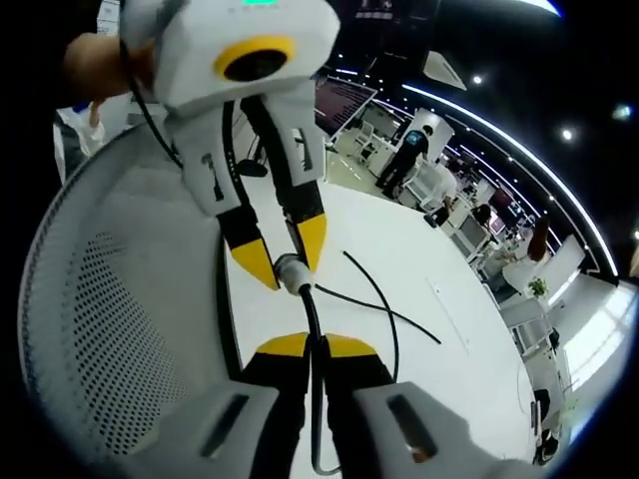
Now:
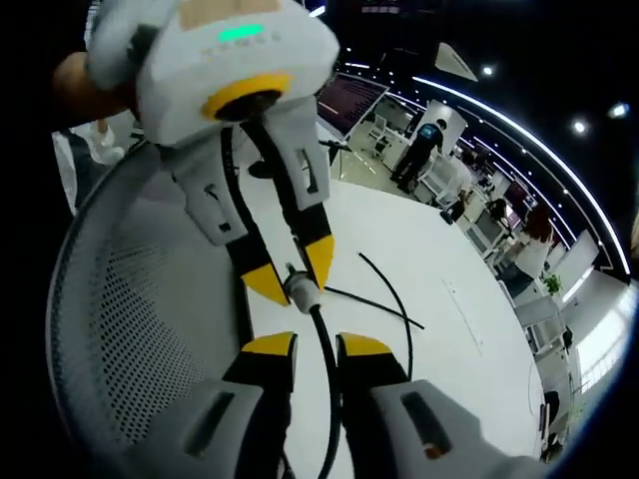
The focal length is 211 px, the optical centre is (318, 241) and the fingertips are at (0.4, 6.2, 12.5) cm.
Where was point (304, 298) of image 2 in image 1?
[293, 277]
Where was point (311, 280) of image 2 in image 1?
[301, 262]
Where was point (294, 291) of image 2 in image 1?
[284, 272]
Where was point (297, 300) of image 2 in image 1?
[286, 281]
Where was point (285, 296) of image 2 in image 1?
[274, 278]
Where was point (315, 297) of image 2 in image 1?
[305, 277]
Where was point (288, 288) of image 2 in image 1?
[278, 270]
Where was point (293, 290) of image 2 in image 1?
[283, 271]
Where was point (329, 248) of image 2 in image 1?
[322, 229]
